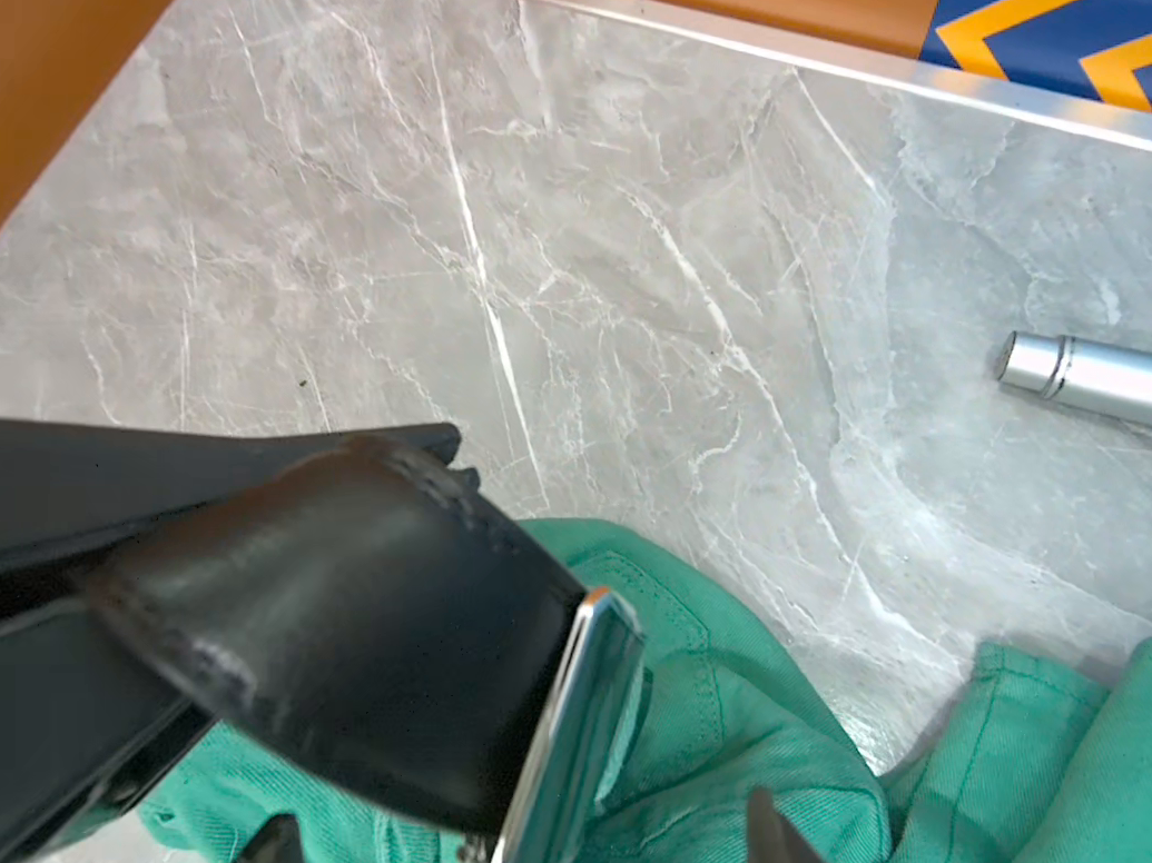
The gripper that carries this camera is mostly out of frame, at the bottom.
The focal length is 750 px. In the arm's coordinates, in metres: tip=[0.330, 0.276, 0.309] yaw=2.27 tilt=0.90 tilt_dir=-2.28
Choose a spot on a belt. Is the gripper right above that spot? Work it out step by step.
Belt: at (361, 628)
Where the gripper would land: (531, 852)
Gap right in the image ≈ -0.014 m
Gap up in the image ≈ 0.022 m
Image right, in the arm's axes = (cos(yaw), sin(yaw)) = (cos(2.27), sin(2.27)) = (-0.644, 0.765)
Image up, in the arm's axes = (-sin(yaw), cos(yaw)) = (-0.765, -0.644)
Move = gap right × image right + gap up × image up = -0.014 × (-0.644, 0.765) + 0.022 × (-0.765, -0.644) = (-0.008, -0.025) m
Target = tip + move = (0.330, 0.276) + (-0.008, -0.025) = (0.322, 0.251) m
Distance to move = √((-0.008)² + (-0.025)²) = 0.026 m
Lined up (within 0.02 m)? 0.026 ≥ 0.02, so no
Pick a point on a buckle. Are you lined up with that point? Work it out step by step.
Buckle: at (567, 734)
Where the gripper would land: (531, 852)
Gap right in the image ≈ 0.006 m
Gap up in the image ≈ 0.013 m
Image right, in the arm's axes = (cos(yaw), sin(yaw)) = (cos(2.27), sin(2.27)) = (-0.644, 0.765)
Image up, in the arm's axes = (-sin(yaw), cos(yaw)) = (-0.765, -0.644)
Move = gap right × image right + gap up × image up = 0.006 × (-0.644, 0.765) + 0.013 × (-0.765, -0.644) = (-0.014, -0.004) m
Target = tip + move = (0.330, 0.276) + (-0.014, -0.004) = (0.316, 0.272) m
Distance to move = √((-0.014)² + (-0.004)²) = 0.015 m
Lined up (within 0.02 m)? 0.015 < 0.02, so yes
